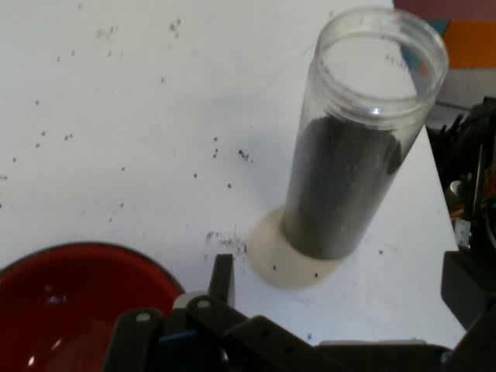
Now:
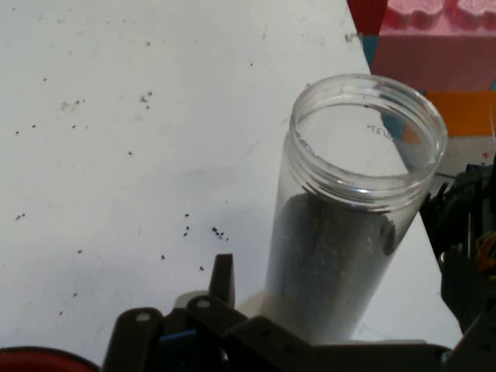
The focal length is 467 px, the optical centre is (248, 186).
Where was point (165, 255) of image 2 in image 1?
[197, 174]
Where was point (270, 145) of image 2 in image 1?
[292, 74]
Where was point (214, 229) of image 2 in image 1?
[240, 151]
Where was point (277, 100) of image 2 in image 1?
[300, 30]
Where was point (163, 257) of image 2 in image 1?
[195, 176]
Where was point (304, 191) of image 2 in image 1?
[325, 114]
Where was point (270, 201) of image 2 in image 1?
[291, 128]
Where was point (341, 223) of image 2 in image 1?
[355, 141]
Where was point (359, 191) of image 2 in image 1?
[372, 112]
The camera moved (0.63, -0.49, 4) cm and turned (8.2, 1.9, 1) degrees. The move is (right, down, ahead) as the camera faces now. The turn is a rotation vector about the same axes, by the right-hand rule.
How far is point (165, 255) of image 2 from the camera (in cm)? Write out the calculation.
In image 1: (197, 174)
Lens distortion: small
Corrected for the turn = (197, 174) rotated by (-8.2, -1.9, -1) degrees = (181, 242)
Disparity in x = 181 − 165 = 16 px
Pixels from centre = 181 − 248 = -67 px
Depth = (focal length × move right − pixels from centre × move ahead) ÷ disparity = (467 × 0.63 − (-67) × 4) ÷ 16 = (294.21 − (-268)) ÷ 16 = 562.21 ÷ 16 = 35.1 cm
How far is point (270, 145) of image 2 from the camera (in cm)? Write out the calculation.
In image 1: (292, 74)
Lens distortion: small
Corrected for the turn = (292, 74) rotated by (-8.2, -1.9, -1) degrees = (274, 142)
Disparity in x = 274 − 270 = 4 px, too small to triangulate
Estimated depth ≈ 43.2 cm
